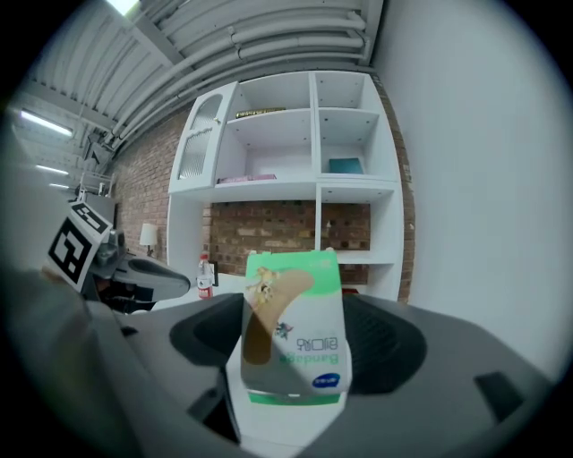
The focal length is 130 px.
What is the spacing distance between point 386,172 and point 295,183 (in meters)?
0.362

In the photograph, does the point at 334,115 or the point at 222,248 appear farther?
the point at 222,248

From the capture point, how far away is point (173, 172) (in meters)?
0.539

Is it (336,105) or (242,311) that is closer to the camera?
(242,311)

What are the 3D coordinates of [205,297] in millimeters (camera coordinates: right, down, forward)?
(-368, 306, 502)

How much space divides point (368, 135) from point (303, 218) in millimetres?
552

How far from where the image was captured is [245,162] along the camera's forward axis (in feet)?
2.486

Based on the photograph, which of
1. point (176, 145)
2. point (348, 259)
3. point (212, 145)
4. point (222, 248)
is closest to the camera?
point (348, 259)

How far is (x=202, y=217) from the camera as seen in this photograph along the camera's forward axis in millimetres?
800

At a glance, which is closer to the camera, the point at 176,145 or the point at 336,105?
the point at 336,105

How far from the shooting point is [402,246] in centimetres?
37.8

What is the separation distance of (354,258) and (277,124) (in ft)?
2.146

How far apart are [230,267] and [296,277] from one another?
0.855m

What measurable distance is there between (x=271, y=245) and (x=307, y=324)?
71.4cm

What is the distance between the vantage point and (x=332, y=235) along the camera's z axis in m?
0.721

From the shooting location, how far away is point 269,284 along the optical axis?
0.294 feet

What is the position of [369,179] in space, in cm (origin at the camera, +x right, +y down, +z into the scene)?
(27.0, -16.4, 40.2)

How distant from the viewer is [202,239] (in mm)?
873

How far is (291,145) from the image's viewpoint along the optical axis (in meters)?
0.699

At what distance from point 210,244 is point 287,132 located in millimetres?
841

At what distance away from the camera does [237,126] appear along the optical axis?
0.534 m

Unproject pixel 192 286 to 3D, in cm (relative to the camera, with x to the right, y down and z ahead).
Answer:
(-57.8, 35.4, 67.6)

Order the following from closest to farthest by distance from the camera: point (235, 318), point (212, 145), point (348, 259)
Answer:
1. point (235, 318)
2. point (348, 259)
3. point (212, 145)
